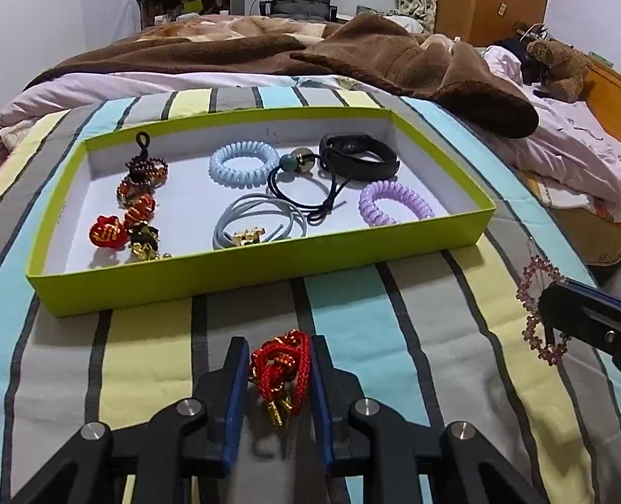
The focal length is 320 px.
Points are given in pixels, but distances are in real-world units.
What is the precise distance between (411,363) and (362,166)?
144mm

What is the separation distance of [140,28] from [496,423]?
8.842ft

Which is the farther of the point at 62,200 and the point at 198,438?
the point at 62,200

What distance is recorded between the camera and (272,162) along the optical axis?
227 mm

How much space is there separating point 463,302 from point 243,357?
0.134 meters

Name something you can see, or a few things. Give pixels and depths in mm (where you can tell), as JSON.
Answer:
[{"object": "gold charm", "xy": [247, 238]}, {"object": "lime-green tray", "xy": [259, 269], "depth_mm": 153}, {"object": "purple coil hair tie", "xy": [395, 203]}, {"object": "black fitness band", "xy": [359, 157]}, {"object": "red cord bracelet", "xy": [281, 365]}, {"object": "bead", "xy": [288, 163], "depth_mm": 225}]

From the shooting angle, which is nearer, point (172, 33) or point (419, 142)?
point (419, 142)

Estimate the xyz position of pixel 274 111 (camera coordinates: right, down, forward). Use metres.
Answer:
(-0.028, -0.118, 0.249)

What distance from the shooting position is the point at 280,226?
0.623 feet

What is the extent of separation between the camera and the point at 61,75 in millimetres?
453

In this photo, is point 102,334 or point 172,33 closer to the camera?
point 102,334

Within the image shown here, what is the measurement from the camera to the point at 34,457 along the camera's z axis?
7.8 cm

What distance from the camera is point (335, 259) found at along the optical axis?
0.548 feet

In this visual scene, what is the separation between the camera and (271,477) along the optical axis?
10.1 cm

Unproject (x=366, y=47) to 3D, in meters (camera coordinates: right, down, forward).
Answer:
(0.142, -0.475, 0.630)

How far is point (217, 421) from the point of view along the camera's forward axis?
0.072 m

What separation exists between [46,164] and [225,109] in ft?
0.644

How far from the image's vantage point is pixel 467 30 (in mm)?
1441
